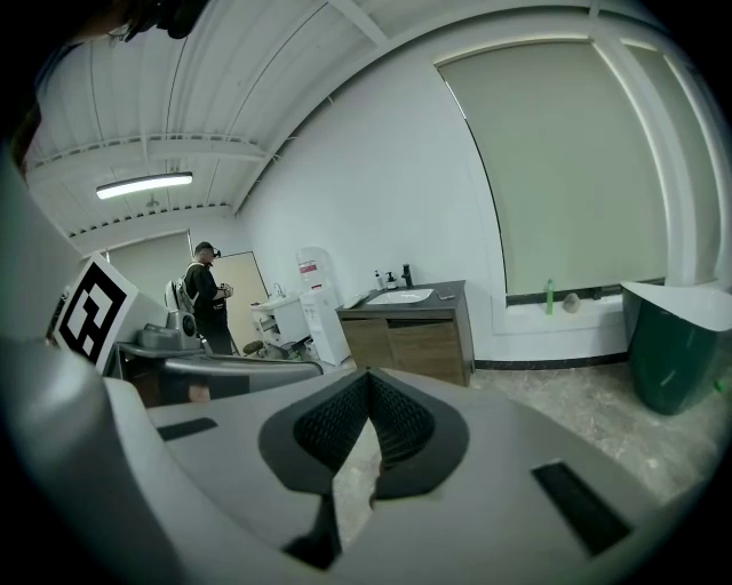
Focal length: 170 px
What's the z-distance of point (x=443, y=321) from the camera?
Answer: ~32.2 in
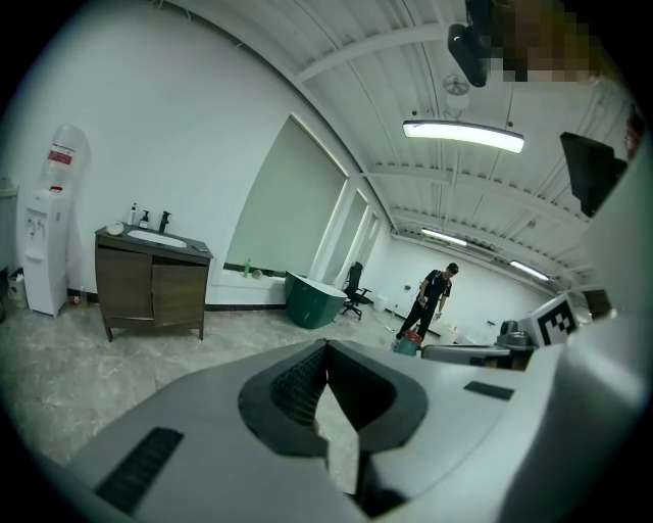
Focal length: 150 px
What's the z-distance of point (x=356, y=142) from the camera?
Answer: ~81.2 in
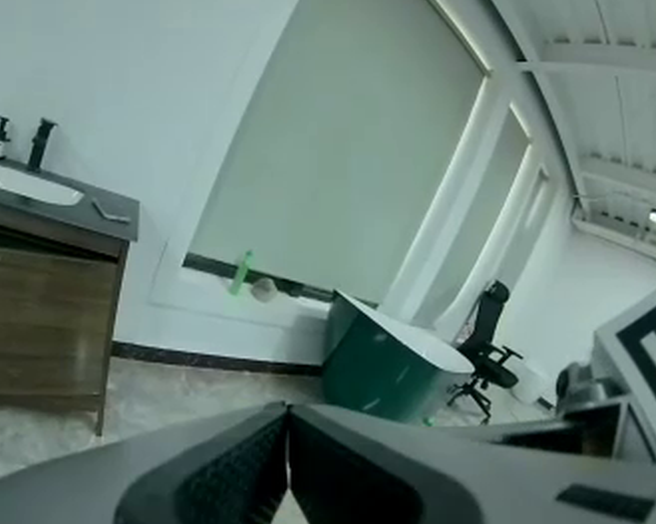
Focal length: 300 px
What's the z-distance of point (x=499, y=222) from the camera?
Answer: ~112.4 in
